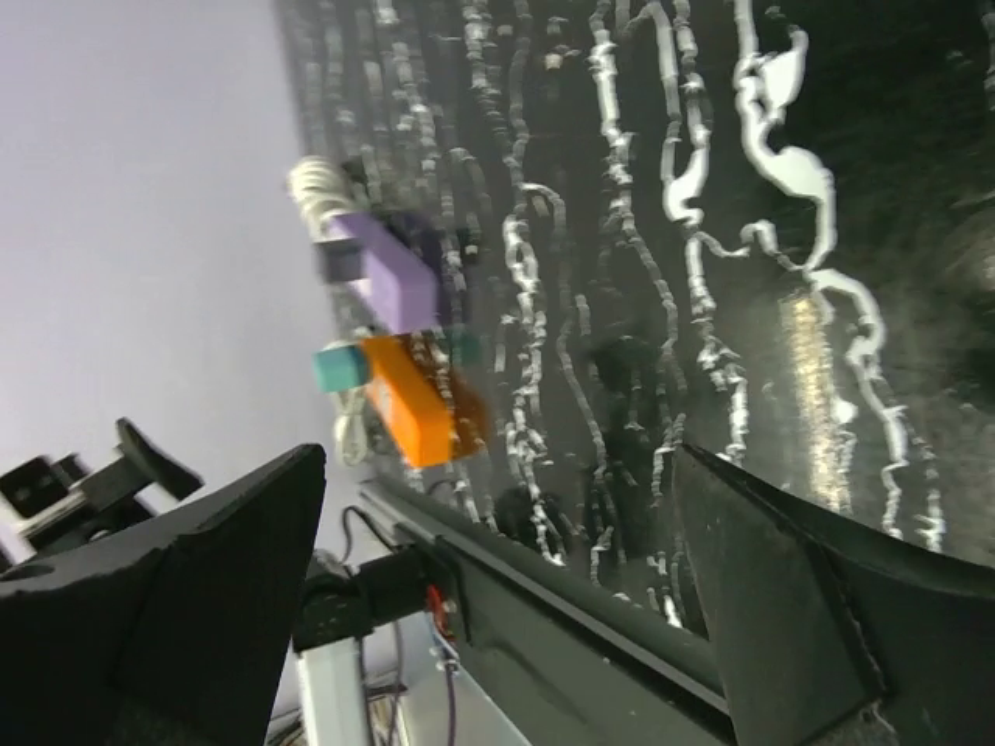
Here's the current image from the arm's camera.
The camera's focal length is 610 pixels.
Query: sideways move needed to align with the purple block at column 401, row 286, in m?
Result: 0.072 metres to the left
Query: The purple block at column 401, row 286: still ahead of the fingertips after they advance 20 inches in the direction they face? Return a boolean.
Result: false
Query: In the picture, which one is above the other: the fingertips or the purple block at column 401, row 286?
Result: the purple block at column 401, row 286
